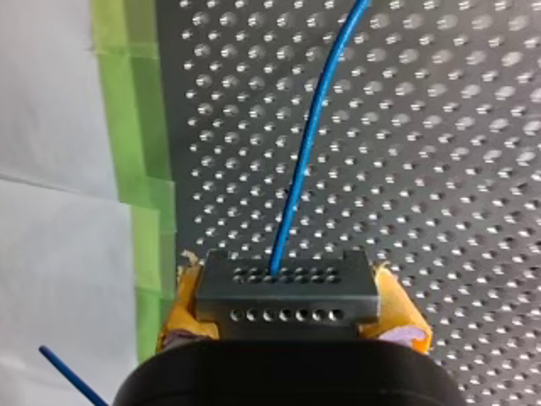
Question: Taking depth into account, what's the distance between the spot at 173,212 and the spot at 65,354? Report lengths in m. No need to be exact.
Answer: Somewhere around 0.24 m.

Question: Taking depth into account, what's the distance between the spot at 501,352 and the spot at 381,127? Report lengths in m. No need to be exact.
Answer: Somewhere around 0.20 m.

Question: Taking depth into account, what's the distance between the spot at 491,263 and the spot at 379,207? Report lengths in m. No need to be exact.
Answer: Somewhere around 0.09 m.

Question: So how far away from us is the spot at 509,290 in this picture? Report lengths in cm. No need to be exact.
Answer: About 36 cm from the camera.

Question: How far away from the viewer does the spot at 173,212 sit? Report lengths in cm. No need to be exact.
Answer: About 42 cm from the camera.

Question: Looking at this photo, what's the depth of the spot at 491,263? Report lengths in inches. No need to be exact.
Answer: Close to 14 in.

